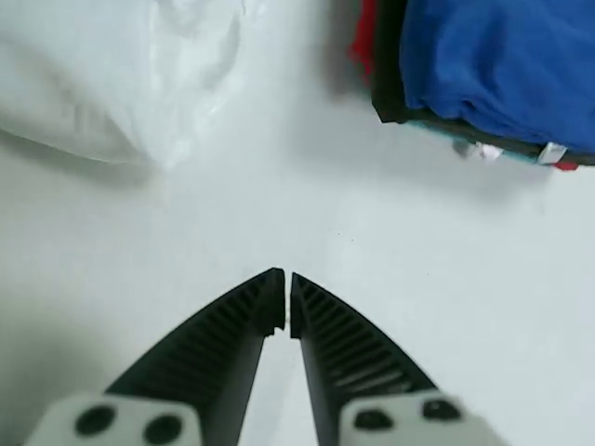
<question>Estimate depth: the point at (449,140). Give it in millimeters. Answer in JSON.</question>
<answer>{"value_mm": 268}</answer>
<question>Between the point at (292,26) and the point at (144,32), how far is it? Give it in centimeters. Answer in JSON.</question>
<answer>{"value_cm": 8.1}</answer>
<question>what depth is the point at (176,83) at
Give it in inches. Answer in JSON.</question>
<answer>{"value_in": 8.9}</answer>
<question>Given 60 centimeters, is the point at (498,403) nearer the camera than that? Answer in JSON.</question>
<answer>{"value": true}</answer>
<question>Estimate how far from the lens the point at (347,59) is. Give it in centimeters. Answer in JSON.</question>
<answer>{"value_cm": 25.1}</answer>
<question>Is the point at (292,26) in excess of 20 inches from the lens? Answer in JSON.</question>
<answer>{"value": false}</answer>
